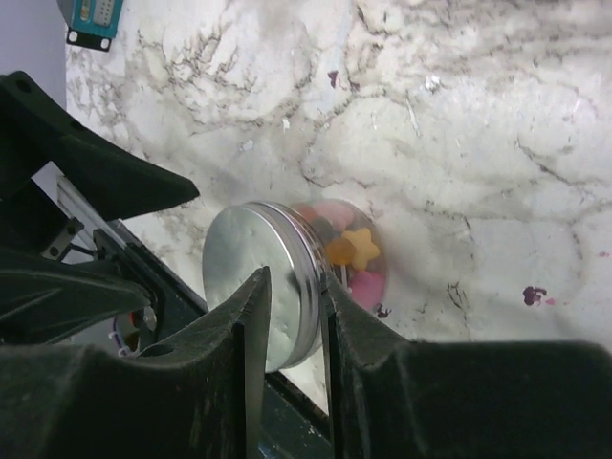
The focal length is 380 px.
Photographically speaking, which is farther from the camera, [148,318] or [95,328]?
[95,328]

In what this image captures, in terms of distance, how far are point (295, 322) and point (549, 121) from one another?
0.429ft

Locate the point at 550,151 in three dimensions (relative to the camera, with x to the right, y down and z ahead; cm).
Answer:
(9.6, -3.2, 14.7)

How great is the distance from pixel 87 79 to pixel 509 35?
0.518m

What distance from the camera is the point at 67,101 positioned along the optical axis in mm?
557

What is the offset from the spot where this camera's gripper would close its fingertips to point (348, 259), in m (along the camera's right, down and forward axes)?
(0.025, -0.006, 0.033)

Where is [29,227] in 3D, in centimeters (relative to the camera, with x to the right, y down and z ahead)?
(-16.9, -0.3, 22.3)

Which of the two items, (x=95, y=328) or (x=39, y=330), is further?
(x=95, y=328)

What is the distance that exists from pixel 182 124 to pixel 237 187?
9.7 cm

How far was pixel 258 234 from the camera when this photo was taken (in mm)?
171

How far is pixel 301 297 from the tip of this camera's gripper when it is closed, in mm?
11

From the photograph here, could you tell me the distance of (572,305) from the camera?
0.148 metres

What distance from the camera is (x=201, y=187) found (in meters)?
0.328

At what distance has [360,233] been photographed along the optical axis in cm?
19.7

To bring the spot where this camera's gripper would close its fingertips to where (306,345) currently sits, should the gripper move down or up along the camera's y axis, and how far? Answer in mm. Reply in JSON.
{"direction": "down", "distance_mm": 30}

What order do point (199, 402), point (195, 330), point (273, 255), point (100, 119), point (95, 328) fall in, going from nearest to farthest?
point (199, 402) < point (195, 330) < point (273, 255) < point (100, 119) < point (95, 328)

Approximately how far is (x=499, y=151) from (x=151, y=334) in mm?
404

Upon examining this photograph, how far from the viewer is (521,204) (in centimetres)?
15.7

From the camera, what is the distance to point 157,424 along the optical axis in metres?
0.051

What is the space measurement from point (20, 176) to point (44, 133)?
0.092 feet

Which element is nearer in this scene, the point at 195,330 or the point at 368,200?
the point at 195,330

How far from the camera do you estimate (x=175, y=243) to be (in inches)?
14.71

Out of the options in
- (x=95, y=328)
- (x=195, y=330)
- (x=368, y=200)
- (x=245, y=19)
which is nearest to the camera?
(x=195, y=330)

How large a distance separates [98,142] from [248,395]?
0.618 ft

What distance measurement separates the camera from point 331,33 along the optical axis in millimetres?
212

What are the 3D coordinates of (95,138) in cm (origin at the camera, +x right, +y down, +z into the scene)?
(-13.0, -5.7, 22.5)

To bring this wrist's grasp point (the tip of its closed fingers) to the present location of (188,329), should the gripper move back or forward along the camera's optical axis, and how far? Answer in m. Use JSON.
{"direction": "back", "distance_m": 0.057}
